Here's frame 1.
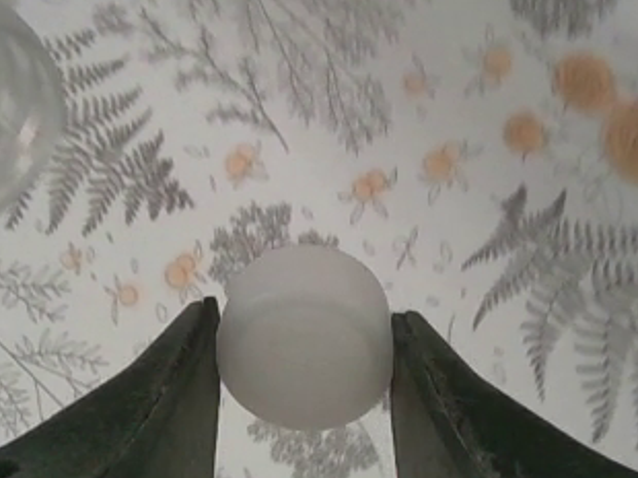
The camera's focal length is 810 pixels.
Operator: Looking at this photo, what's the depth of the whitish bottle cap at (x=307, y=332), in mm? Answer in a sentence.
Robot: The distance from the camera to the whitish bottle cap at (x=307, y=332) is 142 mm.
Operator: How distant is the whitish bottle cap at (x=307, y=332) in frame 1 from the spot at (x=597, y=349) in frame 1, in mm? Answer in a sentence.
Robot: Measured in 3D, the distance from the spot at (x=597, y=349) in frame 1 to the whitish bottle cap at (x=307, y=332) in frame 1 is 262 mm.
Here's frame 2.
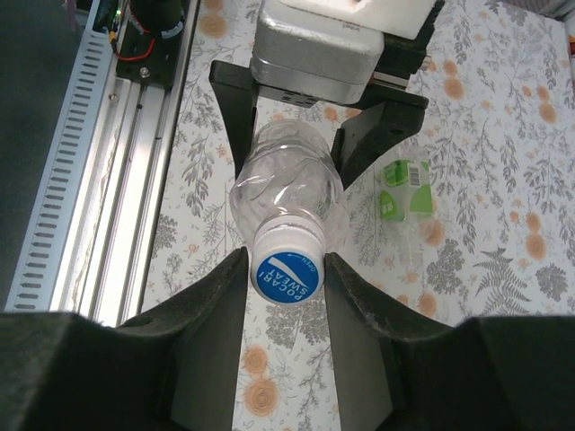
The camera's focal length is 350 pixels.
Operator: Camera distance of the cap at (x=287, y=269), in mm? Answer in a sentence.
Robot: In this image, the depth of the cap at (x=287, y=269) is roughly 134 mm.
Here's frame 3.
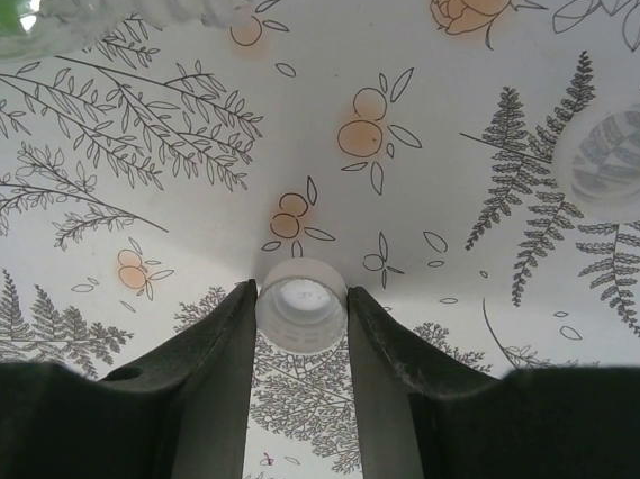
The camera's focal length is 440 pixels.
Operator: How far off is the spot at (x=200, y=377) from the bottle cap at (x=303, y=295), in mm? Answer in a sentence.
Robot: The 3D distance between the bottle cap at (x=303, y=295) and the spot at (x=200, y=377) comes to 82 mm.
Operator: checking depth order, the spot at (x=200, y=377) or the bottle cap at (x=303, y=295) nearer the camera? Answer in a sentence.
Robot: Between the bottle cap at (x=303, y=295) and the spot at (x=200, y=377), the nearer to the camera turns out to be the spot at (x=200, y=377).
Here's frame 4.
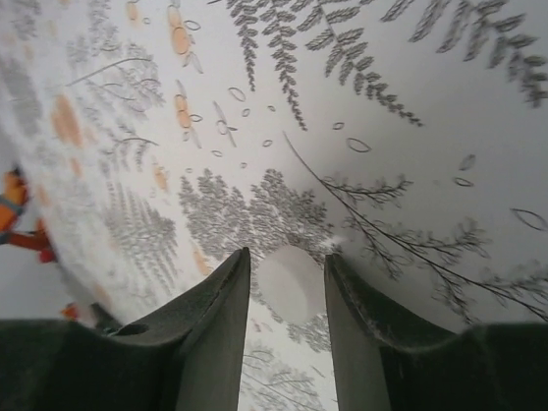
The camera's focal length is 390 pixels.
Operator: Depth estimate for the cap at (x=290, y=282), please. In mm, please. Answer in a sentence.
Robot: The estimated depth of the cap at (x=290, y=282) from the camera is 174 mm.
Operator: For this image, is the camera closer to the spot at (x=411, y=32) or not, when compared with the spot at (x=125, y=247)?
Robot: Yes.
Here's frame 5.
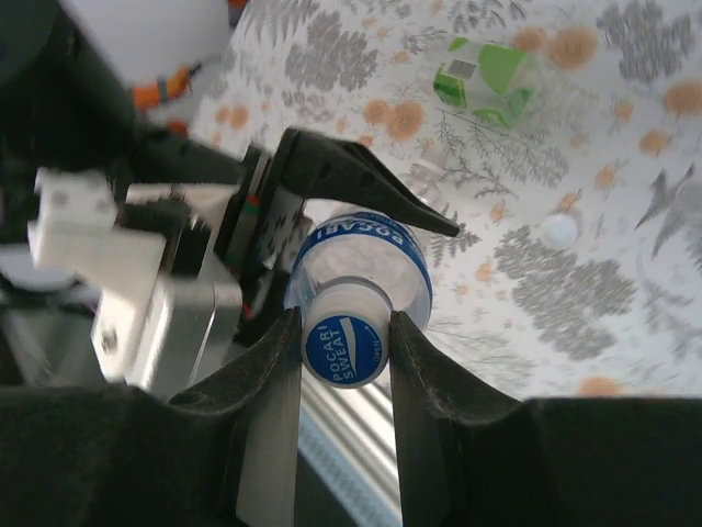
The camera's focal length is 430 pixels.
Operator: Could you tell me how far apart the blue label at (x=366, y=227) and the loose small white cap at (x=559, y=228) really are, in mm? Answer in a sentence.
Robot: Between the blue label at (x=366, y=227) and the loose small white cap at (x=559, y=228), the distance is 274 mm.
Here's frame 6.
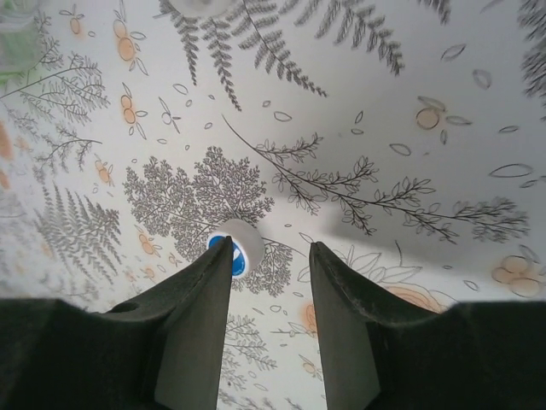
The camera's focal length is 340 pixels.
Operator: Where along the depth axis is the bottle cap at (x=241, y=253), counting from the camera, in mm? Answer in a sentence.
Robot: From the lens, the bottle cap at (x=241, y=253) is about 175 mm away.
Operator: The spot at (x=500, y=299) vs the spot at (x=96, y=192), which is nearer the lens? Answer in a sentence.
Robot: Of the spot at (x=500, y=299) and the spot at (x=96, y=192), nearest the camera position is the spot at (x=500, y=299).
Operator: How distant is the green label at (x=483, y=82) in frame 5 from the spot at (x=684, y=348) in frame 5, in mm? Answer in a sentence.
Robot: The green label at (x=483, y=82) in frame 5 lies at a distance from the spot at (x=684, y=348) in frame 5 of about 269 mm.
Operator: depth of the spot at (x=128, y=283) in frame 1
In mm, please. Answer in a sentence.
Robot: The spot at (x=128, y=283) in frame 1 is at a depth of 381 mm.
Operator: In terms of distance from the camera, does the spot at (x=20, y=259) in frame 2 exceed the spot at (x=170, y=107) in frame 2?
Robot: No.
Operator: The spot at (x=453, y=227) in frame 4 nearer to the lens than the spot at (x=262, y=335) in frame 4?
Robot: Yes.
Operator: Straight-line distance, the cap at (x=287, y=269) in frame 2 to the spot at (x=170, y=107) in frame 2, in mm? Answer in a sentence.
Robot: The cap at (x=287, y=269) in frame 2 and the spot at (x=170, y=107) in frame 2 are 399 mm apart.
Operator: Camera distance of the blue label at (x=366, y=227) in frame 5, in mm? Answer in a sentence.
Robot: Looking through the camera, the blue label at (x=366, y=227) in frame 5 is about 178 mm away.
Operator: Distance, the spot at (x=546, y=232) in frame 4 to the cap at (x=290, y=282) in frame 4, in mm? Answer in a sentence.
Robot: The direct distance between the spot at (x=546, y=232) in frame 4 and the cap at (x=290, y=282) in frame 4 works out to 107 mm.
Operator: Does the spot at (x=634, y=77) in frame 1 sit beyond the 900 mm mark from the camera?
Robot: No.
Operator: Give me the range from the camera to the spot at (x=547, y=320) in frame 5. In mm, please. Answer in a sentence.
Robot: The range from the camera to the spot at (x=547, y=320) in frame 5 is 383 mm.
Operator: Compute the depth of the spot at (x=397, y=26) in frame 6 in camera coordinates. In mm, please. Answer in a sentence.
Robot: The camera sees the spot at (x=397, y=26) in frame 6 at a depth of 111 mm.
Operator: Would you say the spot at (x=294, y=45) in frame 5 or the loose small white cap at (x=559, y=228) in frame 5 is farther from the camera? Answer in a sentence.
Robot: For the spot at (x=294, y=45) in frame 5 versus the loose small white cap at (x=559, y=228) in frame 5, the deeper object is the spot at (x=294, y=45) in frame 5.
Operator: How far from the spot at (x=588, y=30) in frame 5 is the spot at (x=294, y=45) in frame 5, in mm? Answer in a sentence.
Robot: The distance separating the spot at (x=294, y=45) in frame 5 and the spot at (x=588, y=30) in frame 5 is roughly 372 mm.
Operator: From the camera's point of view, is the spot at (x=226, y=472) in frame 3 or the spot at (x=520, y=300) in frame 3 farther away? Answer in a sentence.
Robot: Comparing the spot at (x=226, y=472) in frame 3 and the spot at (x=520, y=300) in frame 3, the more distant object is the spot at (x=520, y=300) in frame 3.
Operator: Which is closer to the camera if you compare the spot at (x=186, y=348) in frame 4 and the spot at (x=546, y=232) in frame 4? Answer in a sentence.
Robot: In the depth comparison of the spot at (x=186, y=348) in frame 4 and the spot at (x=546, y=232) in frame 4, the closer one is the spot at (x=186, y=348) in frame 4.
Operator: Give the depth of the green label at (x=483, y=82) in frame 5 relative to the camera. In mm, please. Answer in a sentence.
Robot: The camera is separated from the green label at (x=483, y=82) in frame 5 by 378 mm.
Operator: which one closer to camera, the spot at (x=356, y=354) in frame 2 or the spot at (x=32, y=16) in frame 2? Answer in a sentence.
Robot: Of the spot at (x=356, y=354) in frame 2 and the spot at (x=32, y=16) in frame 2, the shallower in depth is the spot at (x=356, y=354) in frame 2.
